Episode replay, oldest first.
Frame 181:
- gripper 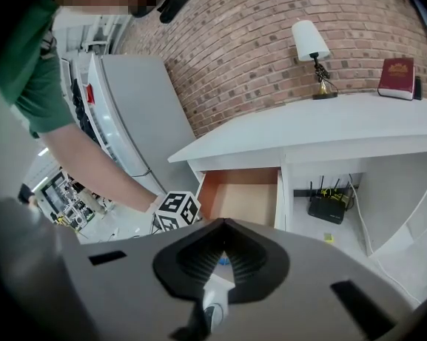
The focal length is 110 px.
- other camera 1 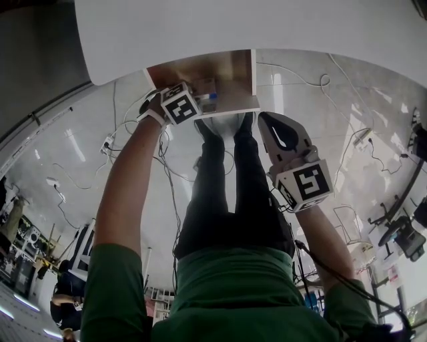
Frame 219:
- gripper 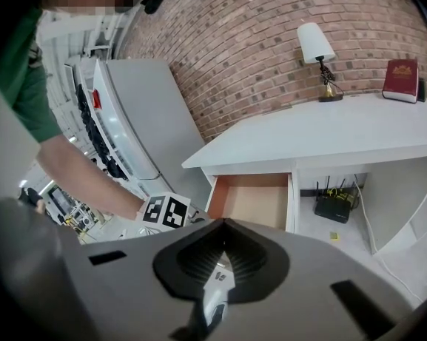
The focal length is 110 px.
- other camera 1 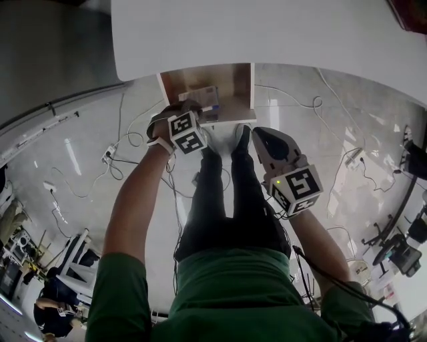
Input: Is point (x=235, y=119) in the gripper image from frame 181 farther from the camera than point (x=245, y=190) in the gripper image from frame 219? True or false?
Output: True.
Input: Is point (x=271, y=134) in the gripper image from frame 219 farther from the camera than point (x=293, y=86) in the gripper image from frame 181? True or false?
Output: False.
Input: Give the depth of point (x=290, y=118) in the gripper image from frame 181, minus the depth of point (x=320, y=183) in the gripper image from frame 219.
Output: -387mm.
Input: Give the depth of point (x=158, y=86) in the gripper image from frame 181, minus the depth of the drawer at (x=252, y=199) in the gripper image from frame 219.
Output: 246mm.
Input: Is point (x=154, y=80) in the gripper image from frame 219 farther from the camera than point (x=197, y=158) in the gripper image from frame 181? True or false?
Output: True.
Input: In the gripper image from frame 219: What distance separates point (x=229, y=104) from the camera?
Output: 739mm.
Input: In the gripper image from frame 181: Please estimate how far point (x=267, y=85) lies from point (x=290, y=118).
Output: 467mm.
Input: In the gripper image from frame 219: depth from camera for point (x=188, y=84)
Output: 792mm.
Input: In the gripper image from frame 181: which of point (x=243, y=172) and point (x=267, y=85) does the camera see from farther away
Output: Point (x=267, y=85).
